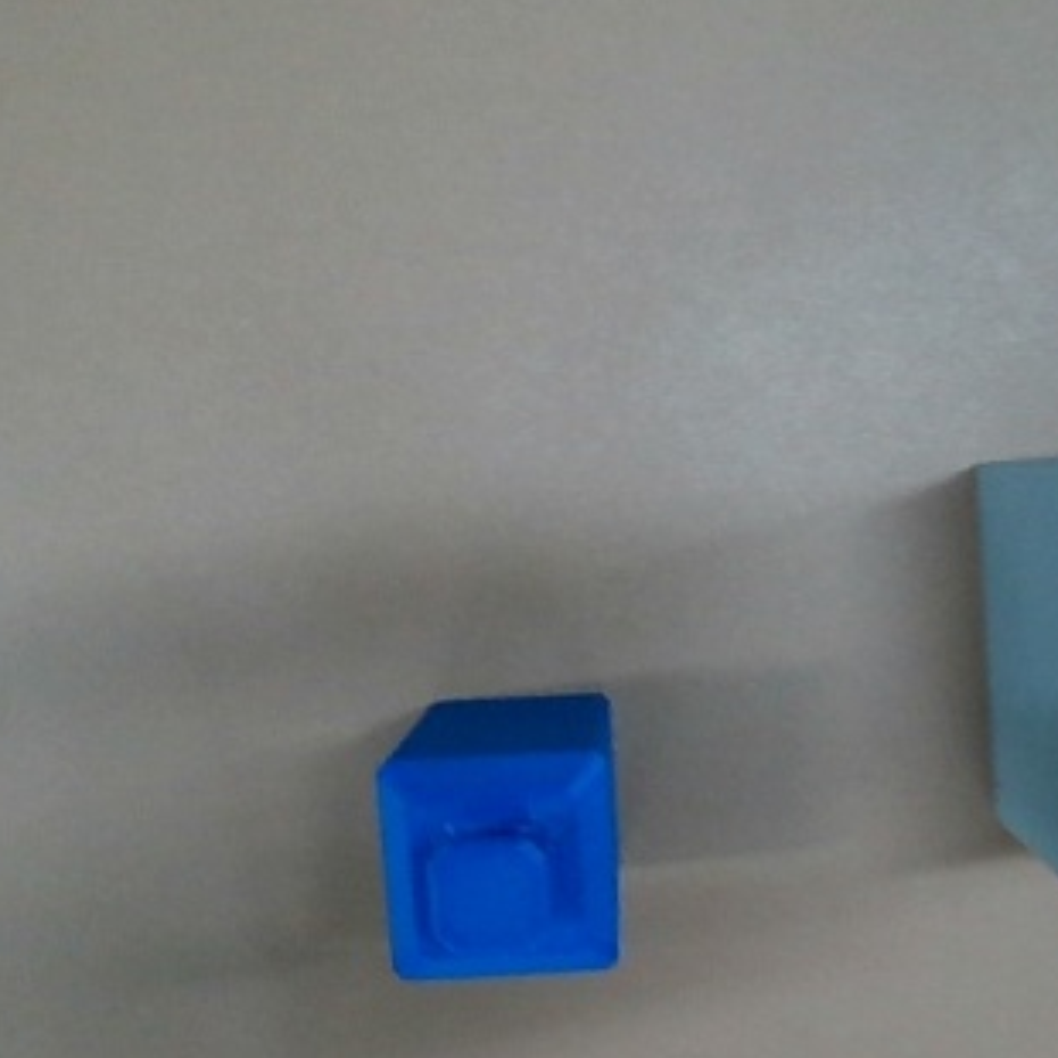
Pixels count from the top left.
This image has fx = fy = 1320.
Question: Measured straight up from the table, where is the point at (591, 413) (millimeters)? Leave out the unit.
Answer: 0

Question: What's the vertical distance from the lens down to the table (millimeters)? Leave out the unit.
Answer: 324

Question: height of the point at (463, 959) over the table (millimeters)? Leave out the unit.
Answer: 72

